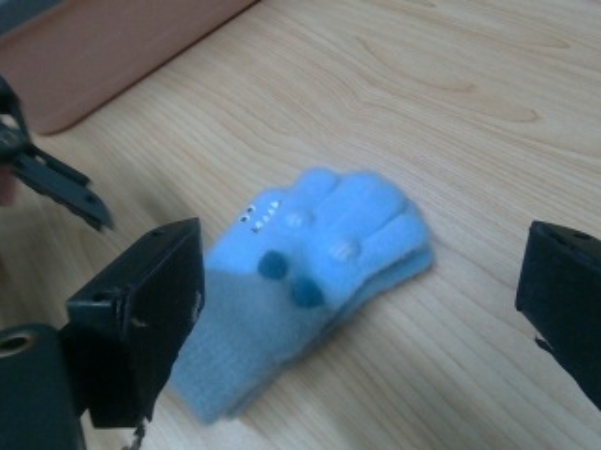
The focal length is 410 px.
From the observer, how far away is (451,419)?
0.505 feet

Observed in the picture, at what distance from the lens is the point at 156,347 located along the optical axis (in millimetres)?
76

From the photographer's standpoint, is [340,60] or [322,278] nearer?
[322,278]

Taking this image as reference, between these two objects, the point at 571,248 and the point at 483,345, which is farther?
the point at 483,345

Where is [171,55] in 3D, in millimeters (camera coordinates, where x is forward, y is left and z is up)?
(329, 102, 135)

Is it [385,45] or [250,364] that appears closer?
[250,364]

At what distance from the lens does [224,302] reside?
0.178 metres

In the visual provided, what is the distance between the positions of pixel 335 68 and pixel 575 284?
240mm

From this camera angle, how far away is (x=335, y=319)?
17.7 centimetres

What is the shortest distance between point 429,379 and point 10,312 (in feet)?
0.735

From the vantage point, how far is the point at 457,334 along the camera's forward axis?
170 millimetres

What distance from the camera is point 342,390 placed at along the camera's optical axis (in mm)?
169

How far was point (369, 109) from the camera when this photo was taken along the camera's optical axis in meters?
0.253

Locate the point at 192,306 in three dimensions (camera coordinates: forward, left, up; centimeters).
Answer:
(9.3, 2.4, -1.8)

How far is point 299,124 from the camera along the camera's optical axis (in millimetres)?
259

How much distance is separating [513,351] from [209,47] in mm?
303

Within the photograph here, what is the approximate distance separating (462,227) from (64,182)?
175 millimetres

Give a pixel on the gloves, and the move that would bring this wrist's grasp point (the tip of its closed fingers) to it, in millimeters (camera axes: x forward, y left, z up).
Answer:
[299,282], offset (69, 15, -19)
